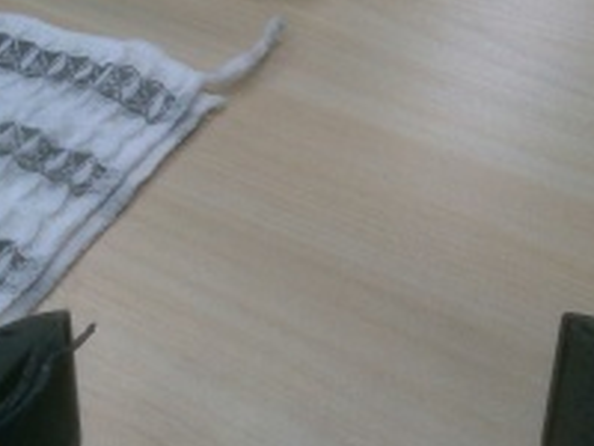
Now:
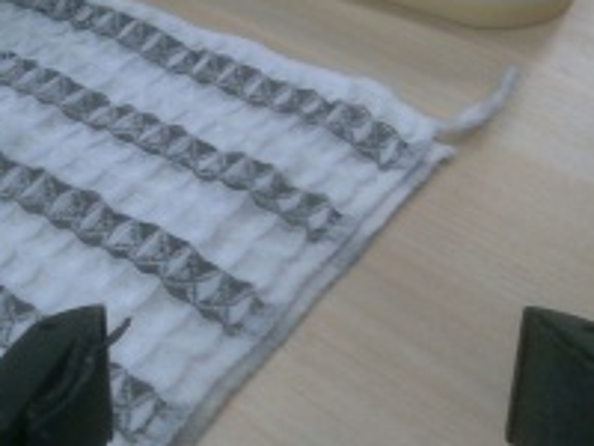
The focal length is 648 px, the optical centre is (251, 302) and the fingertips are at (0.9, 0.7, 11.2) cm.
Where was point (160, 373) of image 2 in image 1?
out of view
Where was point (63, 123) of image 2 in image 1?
out of view
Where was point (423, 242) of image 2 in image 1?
[196, 189]
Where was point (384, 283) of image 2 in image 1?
[156, 231]
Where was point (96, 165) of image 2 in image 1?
out of view
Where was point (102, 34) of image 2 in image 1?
out of view
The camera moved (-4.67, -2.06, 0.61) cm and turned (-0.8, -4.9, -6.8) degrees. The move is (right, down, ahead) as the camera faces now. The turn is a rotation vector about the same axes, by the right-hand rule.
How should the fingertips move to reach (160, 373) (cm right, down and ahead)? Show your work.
Same point in image 1: out of view, so can't triangulate
Estimated depth ≈ 15.9 cm
Right of the camera = (x − centre x) × depth ÷ focal length = (160 − 251) × 15.9 ÷ 648 = -2.2 cm
Down from the camera = (y − centre y) × depth ÷ focal length = (373 − 302) × 15.9 ÷ 648 = 1.7 cm
From the fingertips = (right, down, depth) − fingertips = (-2.2, 1.7, 15.9) − (0.9, 0.7, 11.2) = (-3.1, 1.0, 4.7) cm
Would the fingertips close on that exact spot? no
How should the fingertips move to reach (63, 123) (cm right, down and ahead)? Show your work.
Same point in image 1: out of view, so can't triangulate
Estimated depth ≈ 21.0 cm
Right of the camera = (x − centre x) × depth ÷ focal length = (63 − 251) × 21.0 ÷ 648 = -6.1 cm
Down from the camera = (y − centre y) × depth ÷ focal length = (123 − 302) × 21.0 ÷ 648 = -5.8 cm
From the fingertips = (right, down, depth) − fingertips = (-6.1, -5.8, 21.0) − (0.9, 0.7, 11.2) = (-7.0, -6.5, 9.8) cm
Would the fingertips close on that exact spot? no
